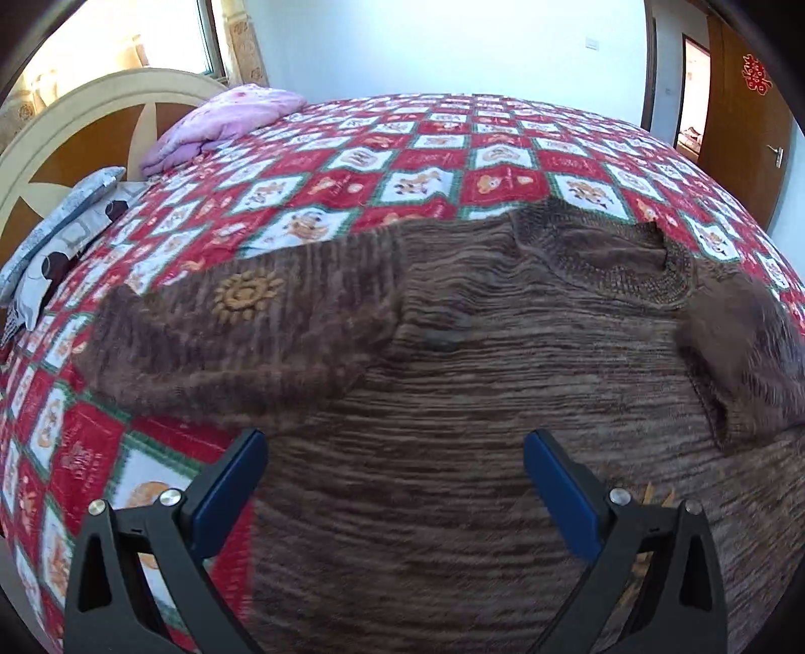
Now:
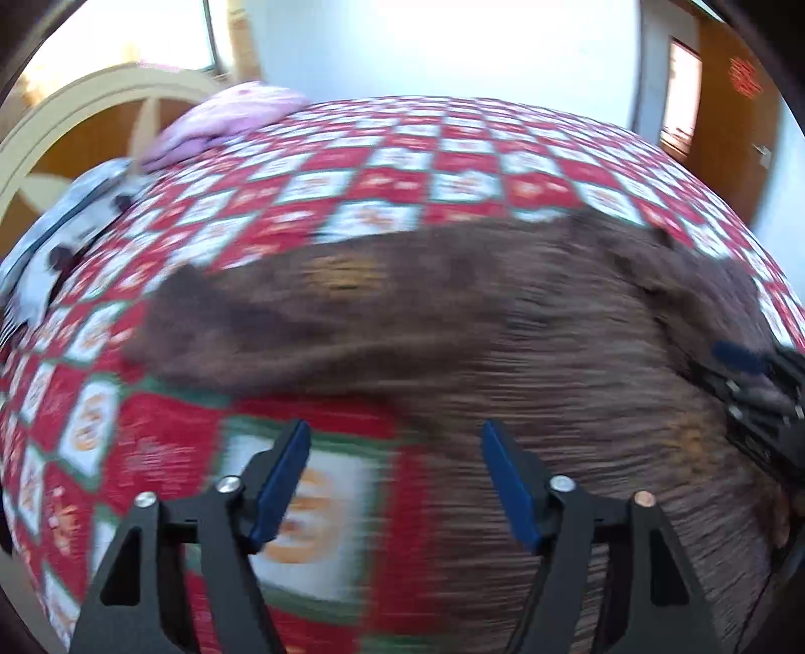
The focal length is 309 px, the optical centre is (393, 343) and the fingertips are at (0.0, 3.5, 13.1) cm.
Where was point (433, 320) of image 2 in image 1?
[311, 349]
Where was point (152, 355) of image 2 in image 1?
[89, 369]
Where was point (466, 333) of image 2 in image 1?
[343, 366]
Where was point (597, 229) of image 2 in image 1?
[556, 226]
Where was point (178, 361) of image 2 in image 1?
[102, 378]
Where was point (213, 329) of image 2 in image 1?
[128, 350]
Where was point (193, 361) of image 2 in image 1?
[111, 379]
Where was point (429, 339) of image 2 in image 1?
[301, 372]
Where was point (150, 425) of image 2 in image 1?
[81, 432]
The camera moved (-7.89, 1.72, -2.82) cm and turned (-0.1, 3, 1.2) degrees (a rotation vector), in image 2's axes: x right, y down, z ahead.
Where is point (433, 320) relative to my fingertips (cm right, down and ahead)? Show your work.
In image 1: (311, 349)
Lens distortion: small
Corrected for the turn = (311, 349) rotated by (0.1, -3, -1.2) degrees = (294, 350)
Shift in x = 294 - 433 = -139 px
Pixels from centre = 294 - 393 = -99 px
Depth = (focal length · move right - pixels from centre · move ahead) / shift = (309 · (-7.89) - (-99) · (-2.82)) / (-139) = (-2438.01 - 279.18) / (-139) = -2717.19 / (-139) = 19.5 cm
Right of the camera = (x - centre x) · depth / focal length = (433 - 393) · 19.5 / 309 = 2.5 cm
Down from the camera = (y - centre y) · depth / focal length = (320 - 343) · 19.5 / 309 = -1.5 cm
Offset = (right, down, depth) - fingertips = (2.5, -1.5, 19.5) - (0.0, 3.5, 13.1) = (2.5, -5.0, 6.4) cm
Would the fingertips close on that exact spot? no
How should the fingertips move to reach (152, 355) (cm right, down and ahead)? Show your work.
In image 1: (89, 369)
Lens distortion: too large to triangulate
Depth by eye ≈ 16.9 cm
Right of the camera ≈ -17.1 cm
Down from the camera ≈ 0.8 cm
Offset = (right, down, depth) - fingertips = (-17.1, 0.8, 16.9) - (0.0, 3.5, 13.1) = (-17.1, -2.7, 3.8) cm
Would the fingertips close on that exact spot? no
